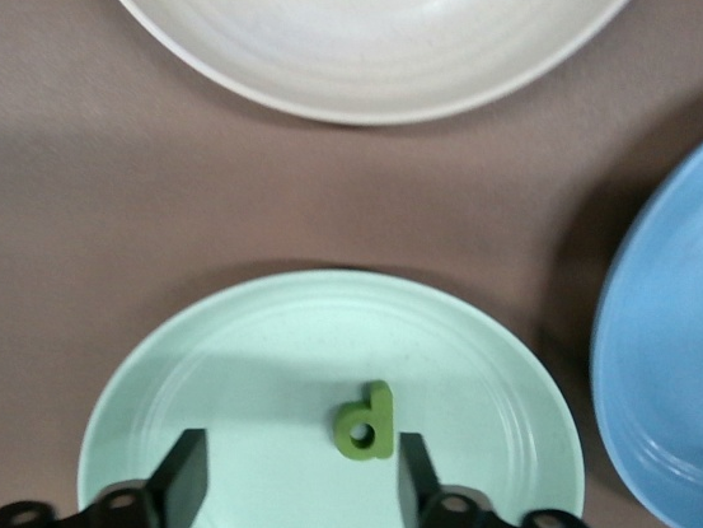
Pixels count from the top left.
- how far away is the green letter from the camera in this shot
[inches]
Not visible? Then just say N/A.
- approx. 7.5 in
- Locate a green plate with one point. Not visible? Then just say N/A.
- <178, 392>
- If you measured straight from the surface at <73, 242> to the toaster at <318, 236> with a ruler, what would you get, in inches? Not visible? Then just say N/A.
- N/A
